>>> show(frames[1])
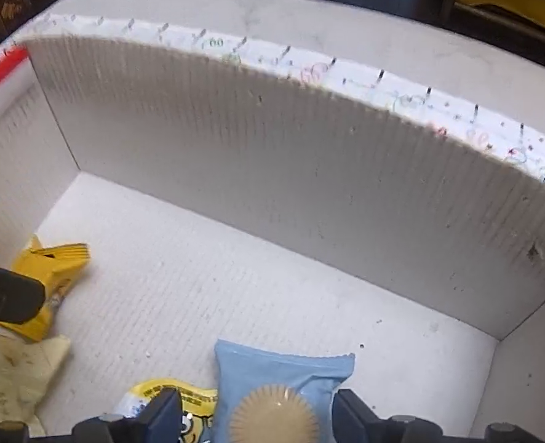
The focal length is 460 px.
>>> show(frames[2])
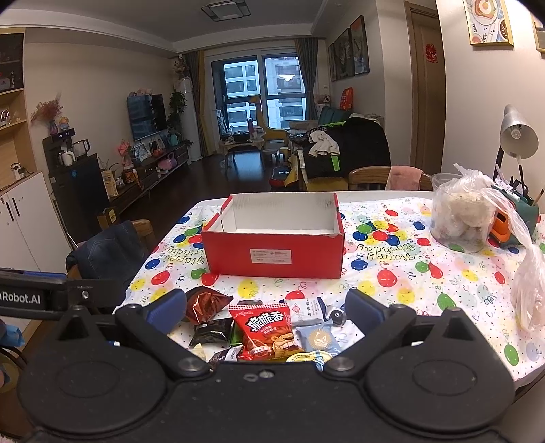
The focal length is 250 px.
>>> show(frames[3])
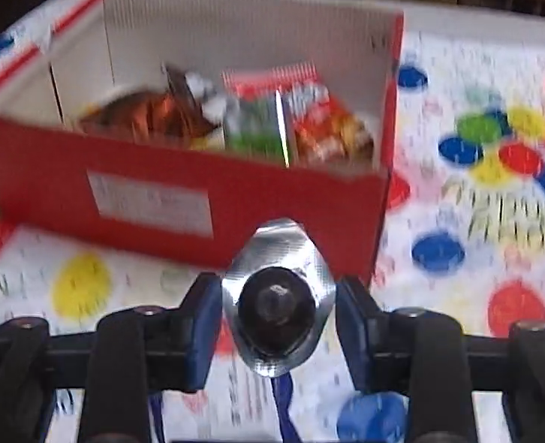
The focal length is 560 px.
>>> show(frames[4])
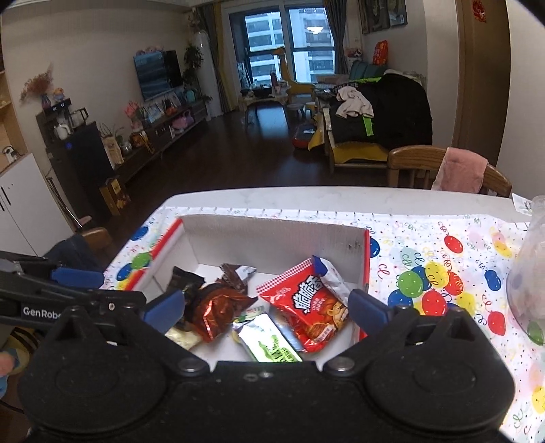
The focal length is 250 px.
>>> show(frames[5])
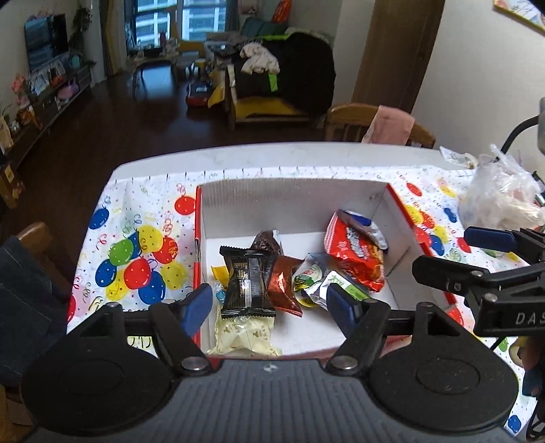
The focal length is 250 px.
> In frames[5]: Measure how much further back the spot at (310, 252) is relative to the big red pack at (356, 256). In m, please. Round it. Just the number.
0.07
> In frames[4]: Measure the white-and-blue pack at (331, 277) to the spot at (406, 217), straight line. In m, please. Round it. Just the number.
0.28
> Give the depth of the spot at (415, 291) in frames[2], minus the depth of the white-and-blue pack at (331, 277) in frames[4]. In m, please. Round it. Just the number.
0.14
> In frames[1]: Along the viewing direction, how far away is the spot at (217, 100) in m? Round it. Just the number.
0.19
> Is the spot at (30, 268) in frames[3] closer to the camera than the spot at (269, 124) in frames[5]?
Yes.
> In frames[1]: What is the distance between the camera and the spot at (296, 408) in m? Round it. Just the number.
0.17
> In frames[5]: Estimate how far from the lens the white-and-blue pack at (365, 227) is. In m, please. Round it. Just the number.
0.35
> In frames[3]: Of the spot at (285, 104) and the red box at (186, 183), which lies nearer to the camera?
red box at (186, 183)
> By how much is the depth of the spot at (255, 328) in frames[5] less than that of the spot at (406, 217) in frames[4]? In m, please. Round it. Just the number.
0.20
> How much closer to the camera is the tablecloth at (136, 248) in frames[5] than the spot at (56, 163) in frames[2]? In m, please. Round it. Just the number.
1.40
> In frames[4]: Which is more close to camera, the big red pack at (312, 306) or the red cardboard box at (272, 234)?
big red pack
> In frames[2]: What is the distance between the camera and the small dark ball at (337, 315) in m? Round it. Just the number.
0.41
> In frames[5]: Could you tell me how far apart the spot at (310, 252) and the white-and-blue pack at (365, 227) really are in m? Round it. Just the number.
0.09
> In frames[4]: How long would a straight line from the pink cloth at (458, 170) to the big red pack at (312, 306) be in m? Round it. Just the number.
0.70
